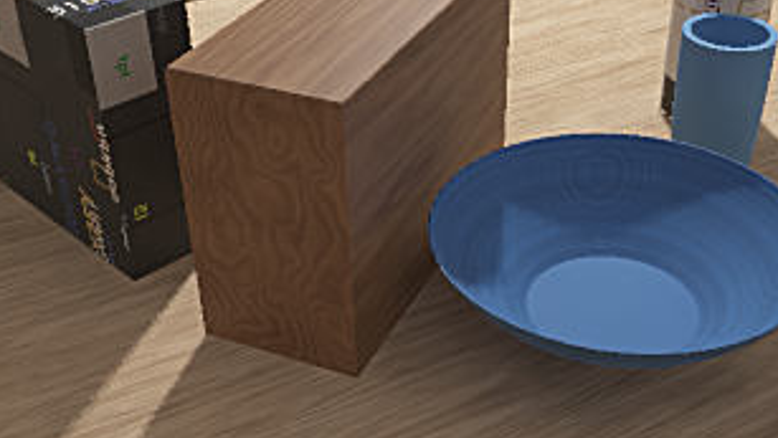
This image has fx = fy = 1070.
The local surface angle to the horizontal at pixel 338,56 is 0°.
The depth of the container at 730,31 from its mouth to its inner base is 8.9 cm.
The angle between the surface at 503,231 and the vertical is 49°.
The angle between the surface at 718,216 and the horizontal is 44°.
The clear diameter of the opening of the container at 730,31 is 4.8 cm.
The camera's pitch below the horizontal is 34°.
